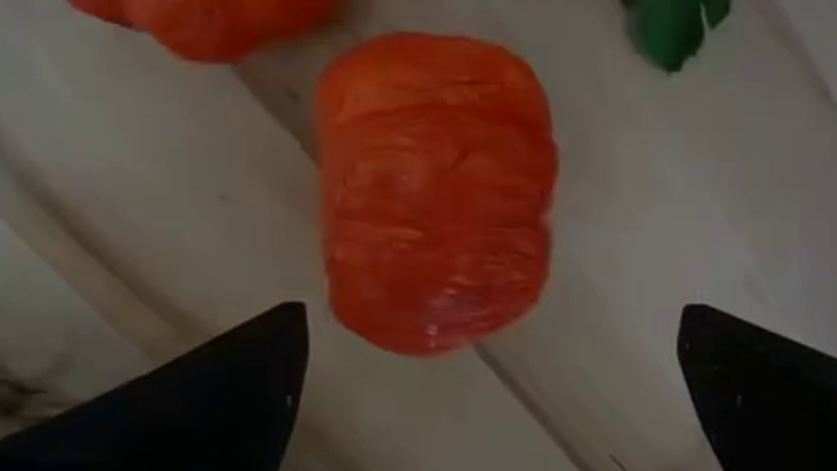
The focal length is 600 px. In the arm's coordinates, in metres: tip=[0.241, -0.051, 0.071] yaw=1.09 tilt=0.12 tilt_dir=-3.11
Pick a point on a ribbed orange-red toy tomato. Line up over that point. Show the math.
Ribbed orange-red toy tomato: at (433, 188)
Spot straight below the gripper: (503, 299)
Gap right in the image: about -0.015 m
Gap up in the image: about 0.024 m
Image right, in the arm's axes = (cos(yaw), sin(yaw)) = (cos(1.09), sin(1.09)) = (0.462, 0.887)
Image up, in the arm's axes = (-sin(yaw), cos(yaw)) = (-0.887, 0.462)
Move = gap right * image right + gap up * image up = -0.015 * (0.462, 0.887) + 0.024 * (-0.887, 0.462) = (-0.028, -0.002) m
Goal = tip + move = (0.241, -0.051) + (-0.028, -0.002) = (0.213, -0.053) m
Distance to move = sqrt((-0.028)^2 + (-0.002)^2) = 0.028 m
Lined up already (within 0.02 m)? 0.028 >= 0.02, so no
